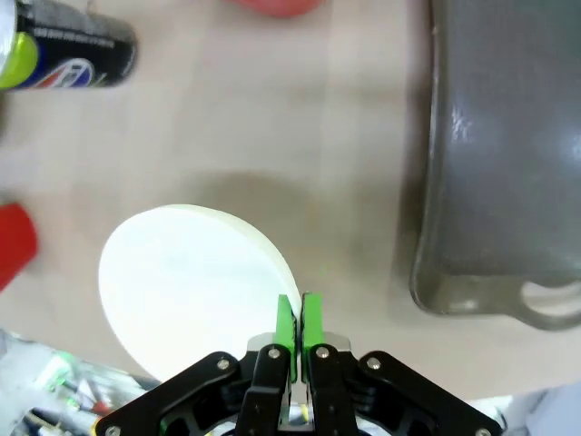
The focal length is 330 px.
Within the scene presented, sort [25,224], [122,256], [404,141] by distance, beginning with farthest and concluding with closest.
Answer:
[25,224]
[404,141]
[122,256]

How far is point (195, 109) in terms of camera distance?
0.651ft

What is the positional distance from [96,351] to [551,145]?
18.11 inches

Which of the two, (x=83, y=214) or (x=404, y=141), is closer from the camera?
(x=404, y=141)

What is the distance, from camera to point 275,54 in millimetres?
182

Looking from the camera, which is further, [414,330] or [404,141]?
[414,330]

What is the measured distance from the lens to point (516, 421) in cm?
149.6

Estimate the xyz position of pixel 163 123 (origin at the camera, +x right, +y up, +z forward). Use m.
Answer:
(-0.089, 0.069, 0.204)

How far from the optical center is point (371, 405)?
0.307 feet

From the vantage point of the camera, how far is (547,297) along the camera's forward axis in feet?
0.699

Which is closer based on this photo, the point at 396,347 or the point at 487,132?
the point at 487,132

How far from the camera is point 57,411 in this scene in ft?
1.614

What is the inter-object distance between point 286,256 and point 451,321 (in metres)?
0.143

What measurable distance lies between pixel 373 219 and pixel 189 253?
0.391 feet

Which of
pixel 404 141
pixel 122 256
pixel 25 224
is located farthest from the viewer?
pixel 25 224

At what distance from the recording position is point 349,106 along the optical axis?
0.189 metres

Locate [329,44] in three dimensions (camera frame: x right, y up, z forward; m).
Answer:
(0.021, 0.108, 0.176)

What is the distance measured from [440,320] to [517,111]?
0.166 m

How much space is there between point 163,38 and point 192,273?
154mm

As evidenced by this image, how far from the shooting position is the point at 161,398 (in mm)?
80

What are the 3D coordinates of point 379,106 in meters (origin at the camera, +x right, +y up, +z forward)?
(0.051, 0.072, 0.187)

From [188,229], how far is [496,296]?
0.214 meters

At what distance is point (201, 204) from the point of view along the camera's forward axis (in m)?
0.223
